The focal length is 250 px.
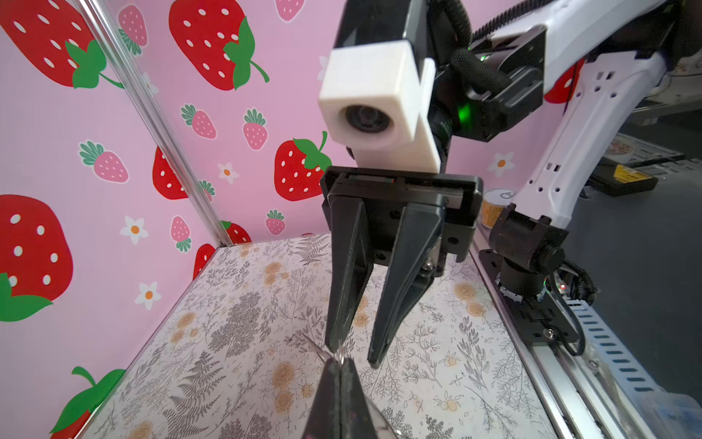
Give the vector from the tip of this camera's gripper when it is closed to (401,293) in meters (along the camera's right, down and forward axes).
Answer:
(0.032, -0.021, 0.031)

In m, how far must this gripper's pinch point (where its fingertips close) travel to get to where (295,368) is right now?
0.38

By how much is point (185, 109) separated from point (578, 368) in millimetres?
913

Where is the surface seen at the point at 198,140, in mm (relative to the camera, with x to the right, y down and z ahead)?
(-390, -230, 675)

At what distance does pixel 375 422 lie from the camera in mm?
332

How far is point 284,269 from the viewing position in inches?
24.99

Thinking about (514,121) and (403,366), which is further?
(403,366)

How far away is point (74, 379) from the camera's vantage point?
43.9 cm

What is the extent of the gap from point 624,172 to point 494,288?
0.48 metres

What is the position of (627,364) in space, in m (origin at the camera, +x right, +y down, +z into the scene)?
(0.378, 0.164, 0.321)

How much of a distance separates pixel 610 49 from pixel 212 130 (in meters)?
0.76

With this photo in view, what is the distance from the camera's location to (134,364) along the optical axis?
0.51 metres

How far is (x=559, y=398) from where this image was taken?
0.31 meters

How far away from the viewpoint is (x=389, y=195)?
0.14 m

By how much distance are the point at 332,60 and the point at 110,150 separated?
0.69m

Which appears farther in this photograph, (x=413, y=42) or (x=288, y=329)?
(x=288, y=329)

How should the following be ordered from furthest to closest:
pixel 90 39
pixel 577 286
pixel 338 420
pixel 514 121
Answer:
pixel 90 39, pixel 577 286, pixel 514 121, pixel 338 420

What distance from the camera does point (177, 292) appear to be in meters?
0.66

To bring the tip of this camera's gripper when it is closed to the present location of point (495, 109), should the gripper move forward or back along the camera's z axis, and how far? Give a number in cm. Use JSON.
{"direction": "forward", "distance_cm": 9.8}

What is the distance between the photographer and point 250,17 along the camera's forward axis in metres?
0.51

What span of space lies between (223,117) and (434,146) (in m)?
0.65

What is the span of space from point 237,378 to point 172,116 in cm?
62.2

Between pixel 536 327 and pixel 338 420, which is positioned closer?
pixel 338 420

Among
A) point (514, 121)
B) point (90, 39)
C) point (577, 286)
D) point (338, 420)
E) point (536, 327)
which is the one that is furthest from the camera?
point (90, 39)

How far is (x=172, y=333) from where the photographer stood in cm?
54.7

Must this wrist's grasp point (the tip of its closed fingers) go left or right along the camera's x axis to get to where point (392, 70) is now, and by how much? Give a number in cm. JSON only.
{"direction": "right", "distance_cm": 1.7}

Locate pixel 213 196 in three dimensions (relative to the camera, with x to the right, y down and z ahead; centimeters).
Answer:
(-39.9, -9.9, 77.1)
